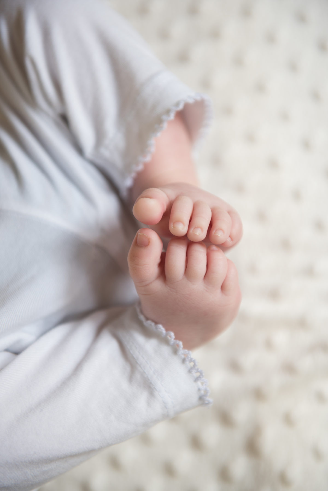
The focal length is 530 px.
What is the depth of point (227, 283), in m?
0.175
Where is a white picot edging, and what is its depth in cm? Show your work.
Location: (182, 355)
Edge pixels: (138, 303), (212, 401)
Apparent span = sqrt((212 - 138)^2 + (401 - 303)^2) = 123 px
Real span ≈ 4.3 cm
Depth = focal length * real span / apparent span = 530 * 4.3 / 123 = 18.5 cm
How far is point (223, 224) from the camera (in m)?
0.170
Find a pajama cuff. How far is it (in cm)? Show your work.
Location: (153, 123)
Edge pixels: (112, 176), (190, 89)
Apparent span = sqrt((190 - 112)^2 + (176 - 89)^2) = 117 px
Real span ≈ 4.4 cm
Depth = focal length * real span / apparent span = 530 * 4.4 / 117 = 19.9 cm
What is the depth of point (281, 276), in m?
0.241
